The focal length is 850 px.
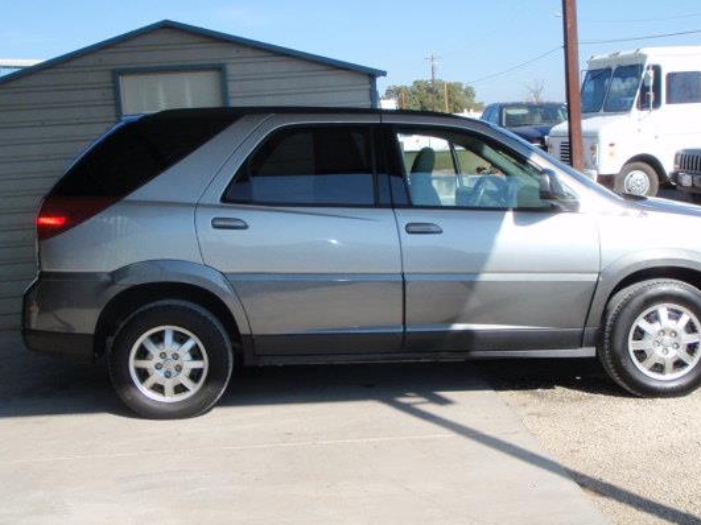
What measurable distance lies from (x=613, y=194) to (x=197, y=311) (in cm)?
269

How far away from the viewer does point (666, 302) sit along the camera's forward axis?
17.1 feet

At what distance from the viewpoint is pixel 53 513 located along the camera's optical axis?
401 cm

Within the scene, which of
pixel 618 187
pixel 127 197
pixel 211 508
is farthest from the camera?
pixel 618 187

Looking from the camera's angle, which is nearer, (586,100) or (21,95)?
(21,95)

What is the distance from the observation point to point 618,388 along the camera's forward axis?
5550mm

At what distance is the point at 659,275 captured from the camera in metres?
5.29

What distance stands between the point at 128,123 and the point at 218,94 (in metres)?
2.43

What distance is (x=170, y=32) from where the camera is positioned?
7.51 meters

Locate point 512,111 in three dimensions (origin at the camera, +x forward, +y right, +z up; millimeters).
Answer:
(20935, 4005, 3728)

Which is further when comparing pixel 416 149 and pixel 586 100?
pixel 586 100

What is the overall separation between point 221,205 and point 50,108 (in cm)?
312

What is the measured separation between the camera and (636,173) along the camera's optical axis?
47.8 feet

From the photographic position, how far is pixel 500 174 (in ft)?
17.4

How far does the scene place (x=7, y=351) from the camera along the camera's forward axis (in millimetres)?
7032

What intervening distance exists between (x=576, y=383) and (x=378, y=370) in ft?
4.64

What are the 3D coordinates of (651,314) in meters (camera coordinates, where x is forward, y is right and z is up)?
(5.23, 1.86, -0.32)

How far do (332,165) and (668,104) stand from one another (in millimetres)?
10868

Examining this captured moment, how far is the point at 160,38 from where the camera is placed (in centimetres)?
751

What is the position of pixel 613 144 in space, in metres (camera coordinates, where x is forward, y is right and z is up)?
(14.30, 4.44, 1.99)

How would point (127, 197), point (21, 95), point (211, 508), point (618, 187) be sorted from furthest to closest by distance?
point (618, 187) → point (21, 95) → point (127, 197) → point (211, 508)

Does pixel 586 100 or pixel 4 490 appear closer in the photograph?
pixel 4 490

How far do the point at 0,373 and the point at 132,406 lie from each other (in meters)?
1.82
